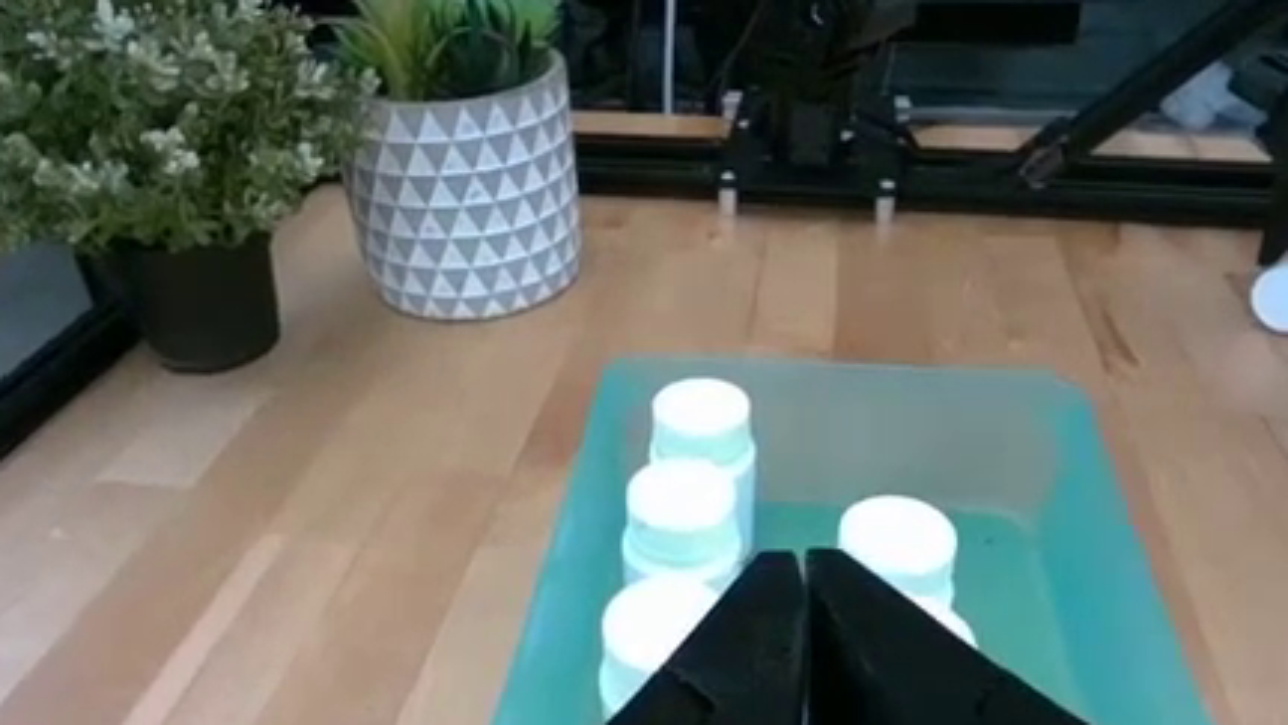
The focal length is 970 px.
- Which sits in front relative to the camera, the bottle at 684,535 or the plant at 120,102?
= bottle
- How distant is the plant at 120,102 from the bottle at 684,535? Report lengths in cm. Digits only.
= 29.5
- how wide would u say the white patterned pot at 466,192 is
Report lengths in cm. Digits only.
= 12.3
